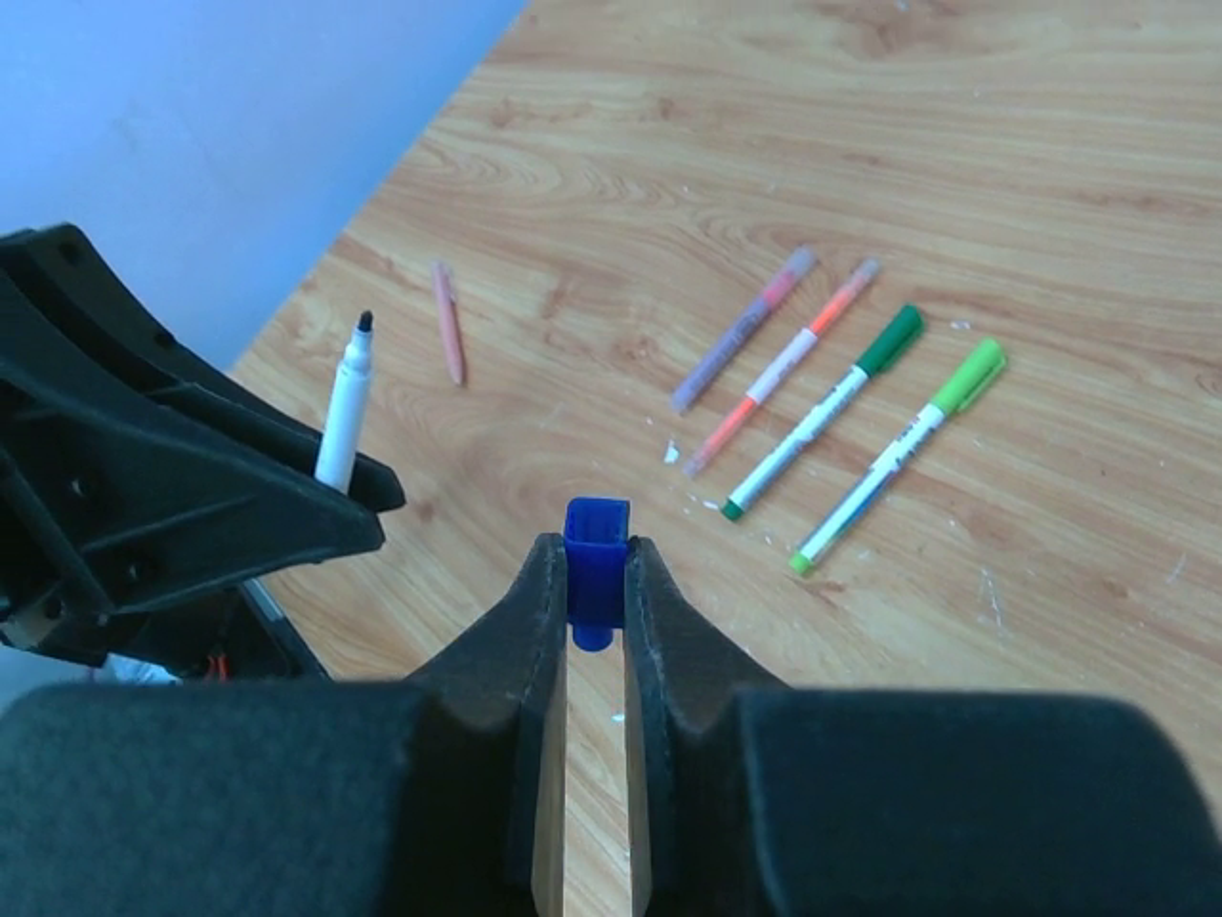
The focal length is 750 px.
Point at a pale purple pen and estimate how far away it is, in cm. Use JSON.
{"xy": [804, 258], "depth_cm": 42.2}
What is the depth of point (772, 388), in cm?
39.5
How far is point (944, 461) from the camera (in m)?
0.338
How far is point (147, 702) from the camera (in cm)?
3.4
